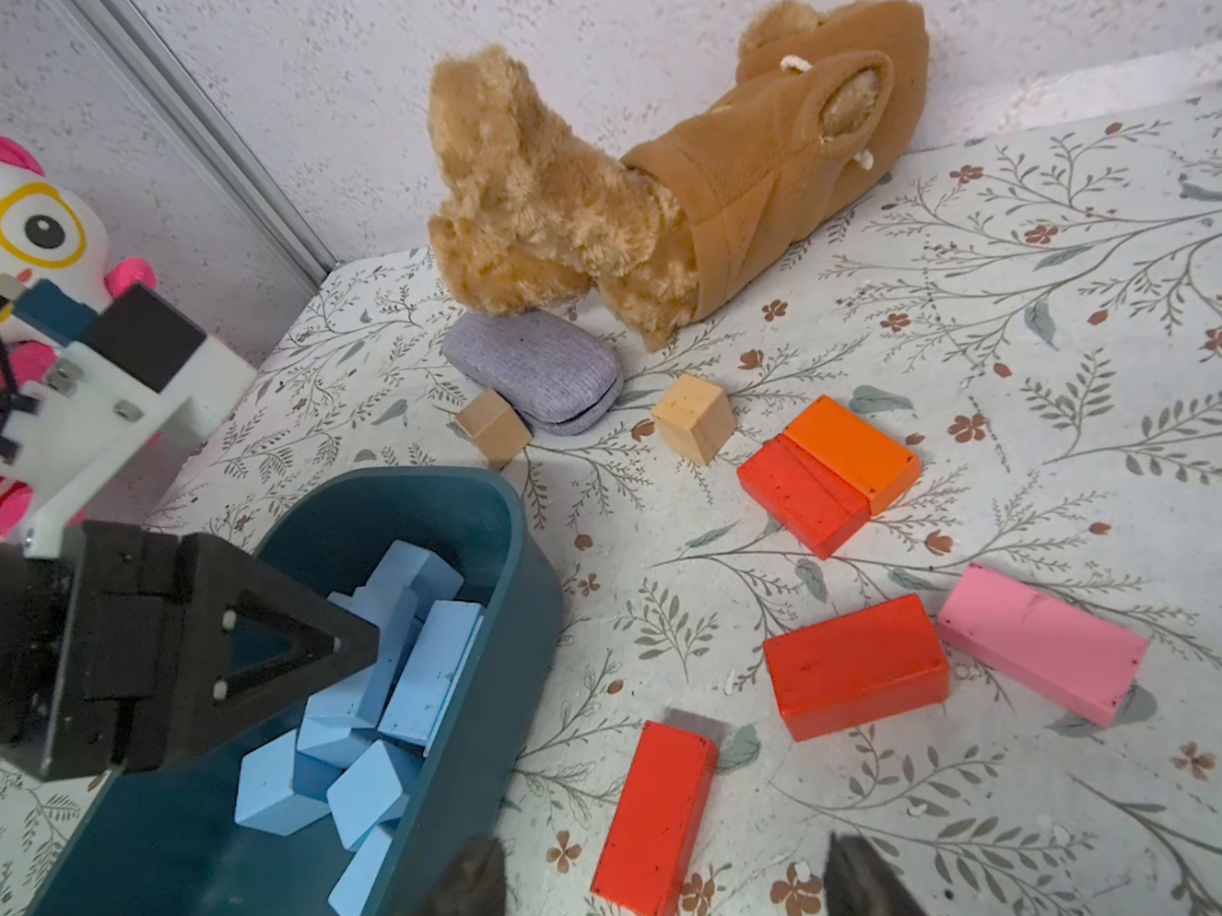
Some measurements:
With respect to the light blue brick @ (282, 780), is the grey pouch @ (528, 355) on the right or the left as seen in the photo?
right
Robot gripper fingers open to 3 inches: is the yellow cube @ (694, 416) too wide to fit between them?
no
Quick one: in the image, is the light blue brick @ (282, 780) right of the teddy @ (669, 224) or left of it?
left
